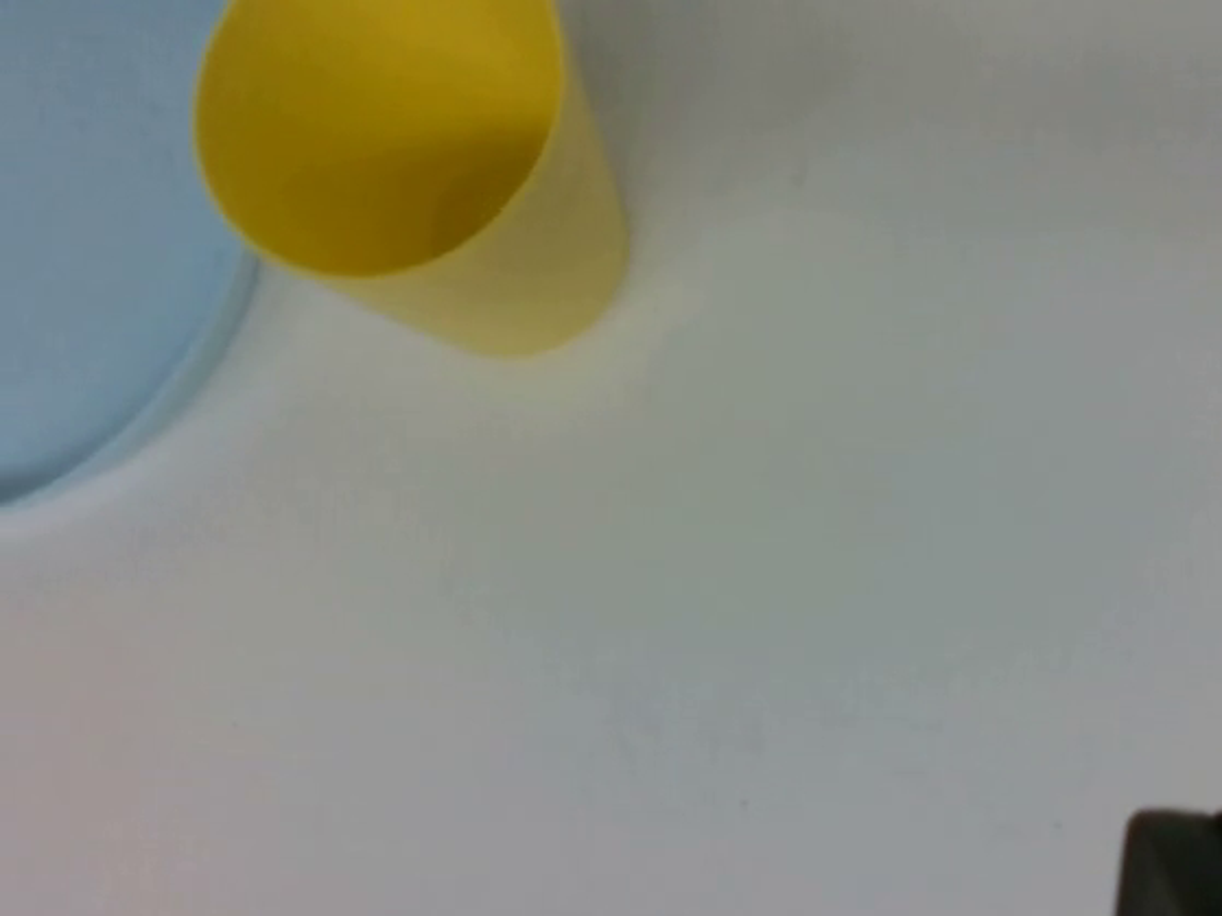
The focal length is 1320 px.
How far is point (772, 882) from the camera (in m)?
0.324
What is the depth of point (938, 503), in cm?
32.8
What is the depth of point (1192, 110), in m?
0.329
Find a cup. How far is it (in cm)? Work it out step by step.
Pixel: (401, 151)
Endpoints: (204, 177), (611, 177)
Span in the image = 611 - 204 = 407 px
Physical span: about 8.9 cm
Distance = focal length * physical span / span in the image = 1320 * 8.9 / 407 = 28.9 cm
